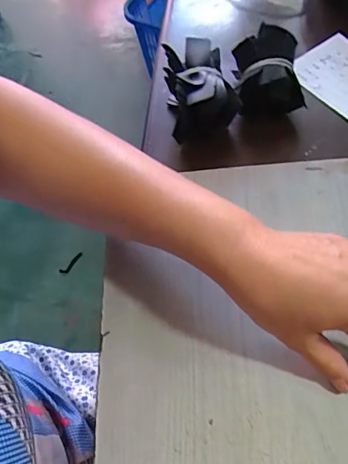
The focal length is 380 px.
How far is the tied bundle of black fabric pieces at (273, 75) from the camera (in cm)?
38.6
